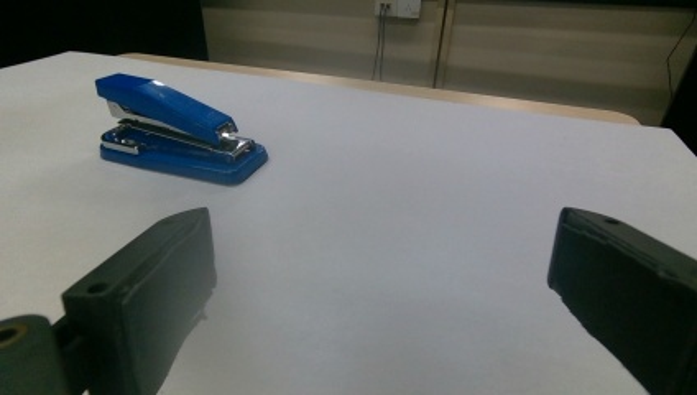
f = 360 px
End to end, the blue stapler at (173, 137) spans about 12.2 cm.
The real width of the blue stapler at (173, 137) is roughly 5.7 cm.
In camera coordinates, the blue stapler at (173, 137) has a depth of 26.6 cm.
